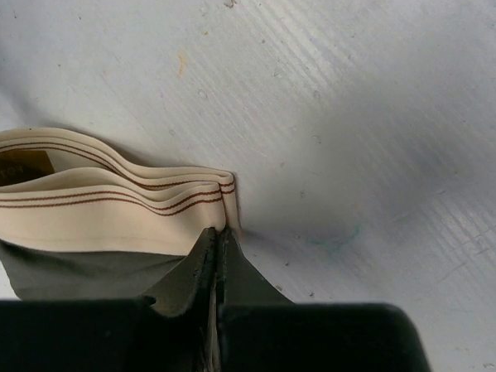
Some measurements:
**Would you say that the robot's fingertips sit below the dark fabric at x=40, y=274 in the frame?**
no

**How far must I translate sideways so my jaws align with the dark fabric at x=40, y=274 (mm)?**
109 mm left

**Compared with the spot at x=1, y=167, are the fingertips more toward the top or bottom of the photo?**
bottom

